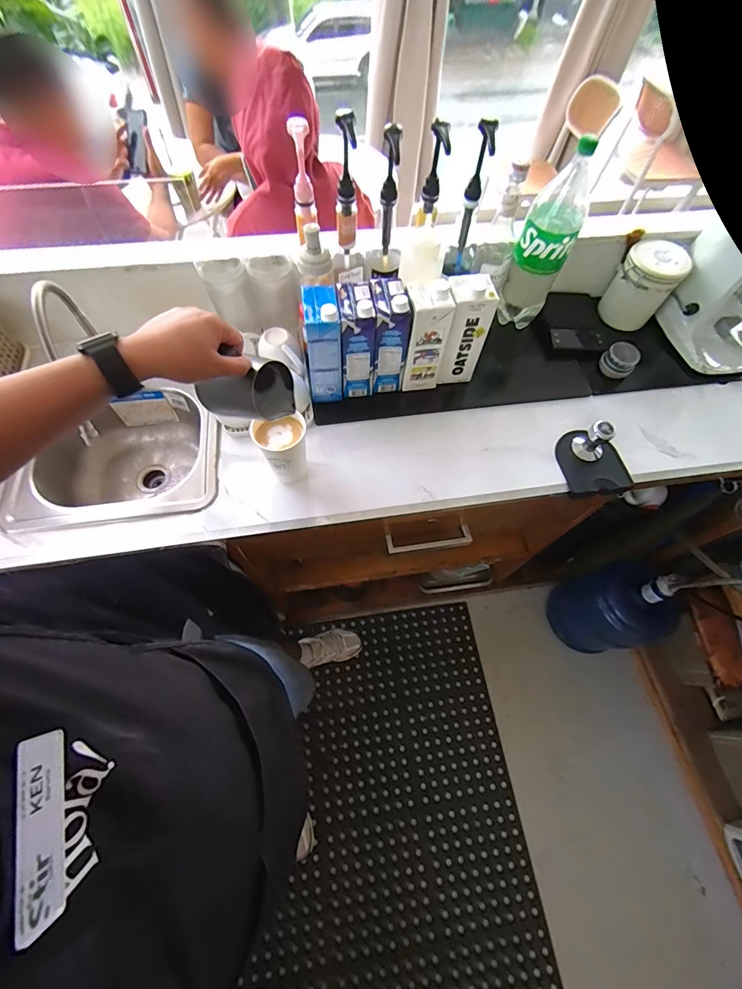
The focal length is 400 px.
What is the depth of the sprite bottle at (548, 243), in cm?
78.6
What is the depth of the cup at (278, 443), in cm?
69.6
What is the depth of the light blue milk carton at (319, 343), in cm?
73.7
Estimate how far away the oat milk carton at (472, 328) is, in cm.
76.7
